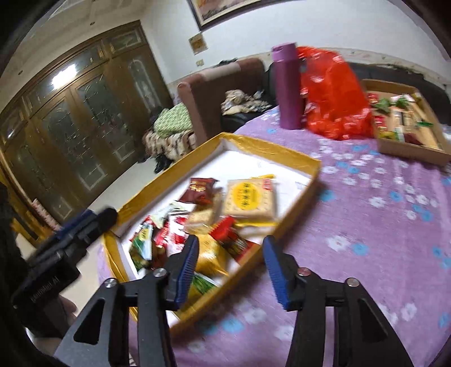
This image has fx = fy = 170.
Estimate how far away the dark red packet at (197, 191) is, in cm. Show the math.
True size ≈ 4.2 cm
Edges: (196, 204), (199, 177)
Size in the image = √((199 − 196)² + (204 − 177)²) = 27 px
Distance = focal length × true size ÷ size in the image = 170 × 4.2 ÷ 27 = 26.4 cm
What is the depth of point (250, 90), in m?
1.458
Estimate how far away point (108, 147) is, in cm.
230.3
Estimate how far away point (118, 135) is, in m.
2.385
